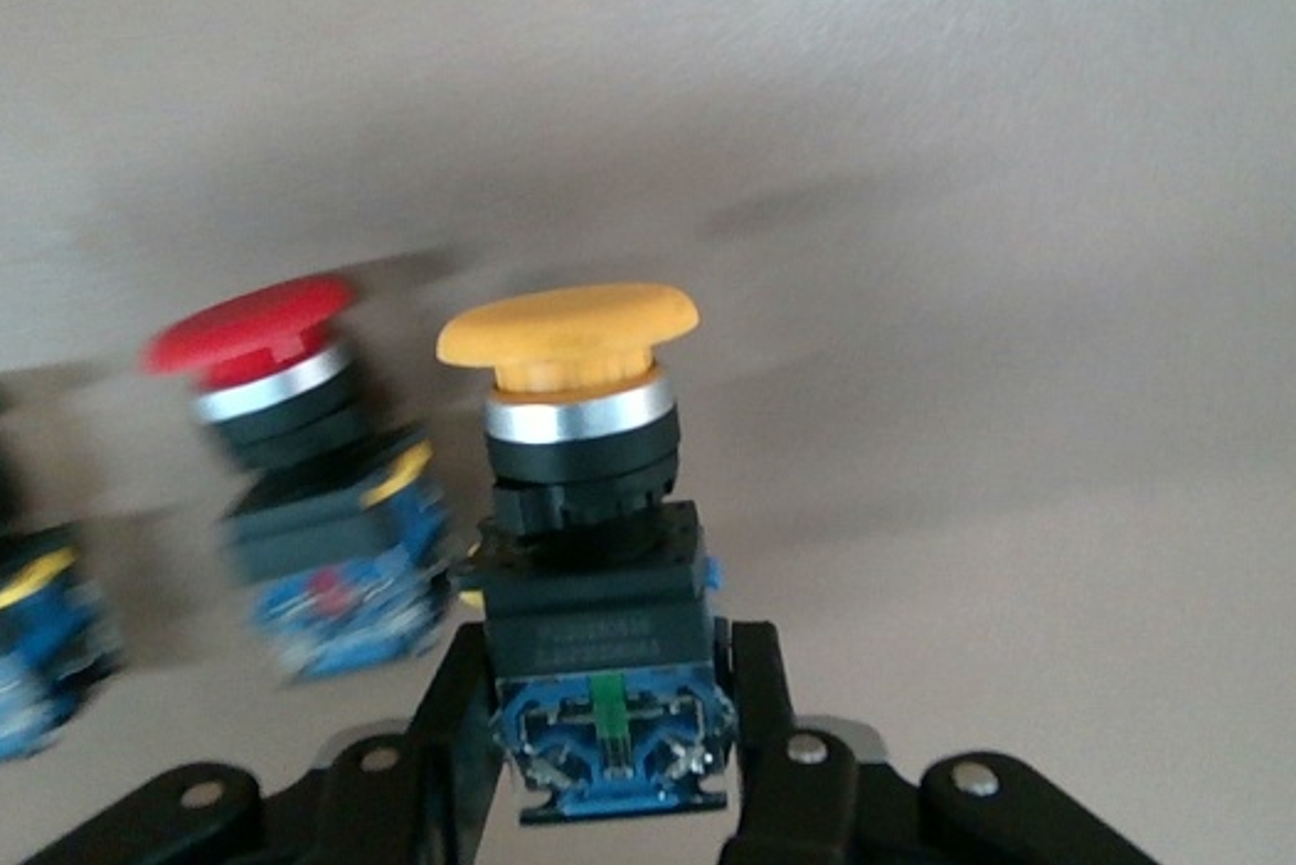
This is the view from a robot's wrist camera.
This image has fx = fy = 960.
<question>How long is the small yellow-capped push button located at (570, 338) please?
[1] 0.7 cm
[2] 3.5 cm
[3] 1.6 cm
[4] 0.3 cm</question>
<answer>2</answer>
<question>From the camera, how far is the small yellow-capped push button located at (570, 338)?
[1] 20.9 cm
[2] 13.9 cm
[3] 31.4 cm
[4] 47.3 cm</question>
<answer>2</answer>
